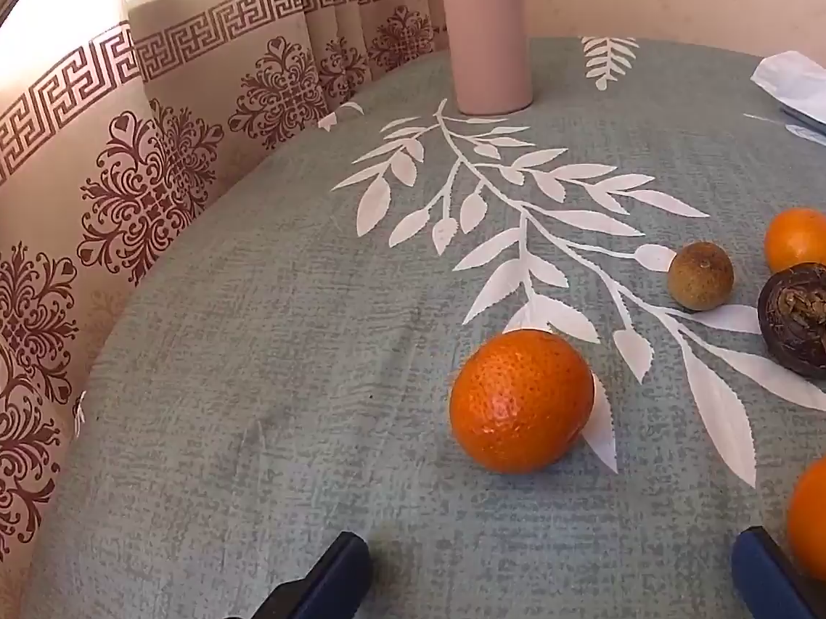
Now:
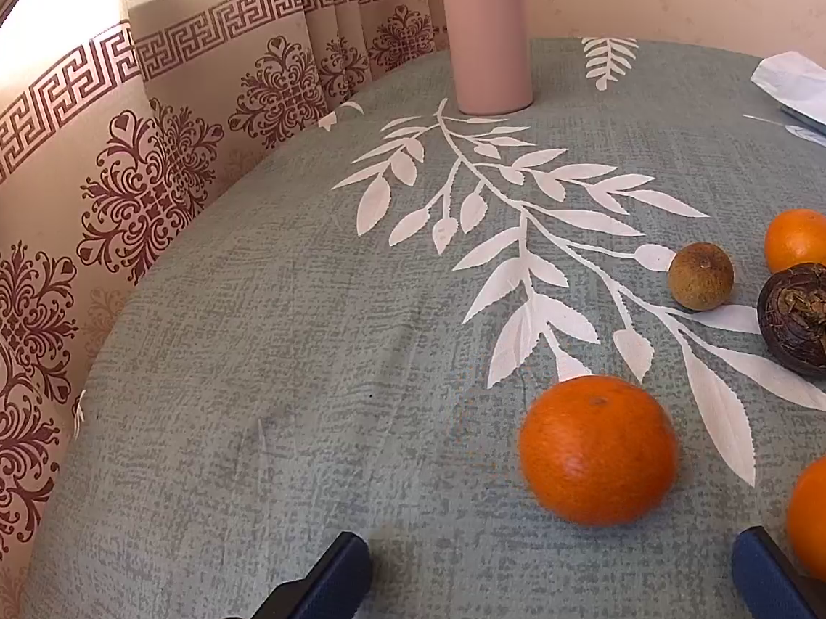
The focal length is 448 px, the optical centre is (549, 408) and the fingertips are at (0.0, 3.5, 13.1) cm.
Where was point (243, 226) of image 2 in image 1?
[243, 227]
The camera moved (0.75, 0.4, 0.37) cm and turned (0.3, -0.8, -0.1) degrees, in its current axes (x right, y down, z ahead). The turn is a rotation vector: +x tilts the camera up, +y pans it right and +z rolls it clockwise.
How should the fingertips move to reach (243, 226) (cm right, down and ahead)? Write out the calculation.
In image 1: (243, 227)
Lens distortion: too large to triangulate
Depth by eye ~ 19.8 cm
Right of the camera ~ -17.6 cm
Down from the camera ~ -10.5 cm
From the fingertips = (right, down, depth) - fingertips = (-17.6, -10.5, 19.8) - (0.0, 3.5, 13.1) = (-17.6, -14.0, 6.7) cm
Would closing now pinch that exact spot? no
